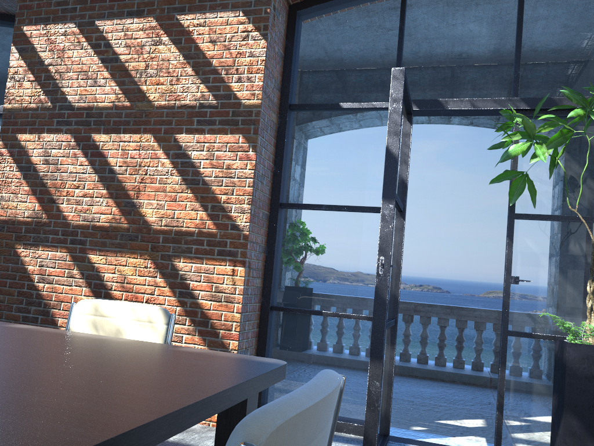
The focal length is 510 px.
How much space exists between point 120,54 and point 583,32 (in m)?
3.54

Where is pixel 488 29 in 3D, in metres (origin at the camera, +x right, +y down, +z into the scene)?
(1.44, -1.61, 3.88)

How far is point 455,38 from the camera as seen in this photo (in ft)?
12.9

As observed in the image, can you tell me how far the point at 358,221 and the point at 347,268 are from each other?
1.24ft

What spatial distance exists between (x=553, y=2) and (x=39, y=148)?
421 centimetres

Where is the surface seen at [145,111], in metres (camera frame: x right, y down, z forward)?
(-1.20, -1.05, 4.10)

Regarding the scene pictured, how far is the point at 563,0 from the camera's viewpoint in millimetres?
3741

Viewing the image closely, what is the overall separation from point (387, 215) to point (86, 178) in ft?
8.34

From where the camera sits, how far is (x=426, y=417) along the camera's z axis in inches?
178

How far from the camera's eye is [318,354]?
400 centimetres

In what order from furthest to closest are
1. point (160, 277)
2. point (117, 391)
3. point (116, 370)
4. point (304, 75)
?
1. point (304, 75)
2. point (160, 277)
3. point (116, 370)
4. point (117, 391)

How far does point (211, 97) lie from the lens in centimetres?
394

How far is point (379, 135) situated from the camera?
4034mm

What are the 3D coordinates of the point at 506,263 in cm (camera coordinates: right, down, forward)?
(148, 14, 365)

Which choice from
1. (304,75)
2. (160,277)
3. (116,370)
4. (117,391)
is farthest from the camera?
(304,75)

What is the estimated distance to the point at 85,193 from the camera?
13.7ft

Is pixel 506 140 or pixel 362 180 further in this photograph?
pixel 362 180

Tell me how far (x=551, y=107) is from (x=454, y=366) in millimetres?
4182

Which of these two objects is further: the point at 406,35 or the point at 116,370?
the point at 406,35

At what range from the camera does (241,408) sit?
1.64 m

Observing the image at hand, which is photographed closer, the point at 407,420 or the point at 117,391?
the point at 117,391

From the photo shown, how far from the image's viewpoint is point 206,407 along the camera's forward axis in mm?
1160

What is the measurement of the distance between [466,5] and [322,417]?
3.96 metres
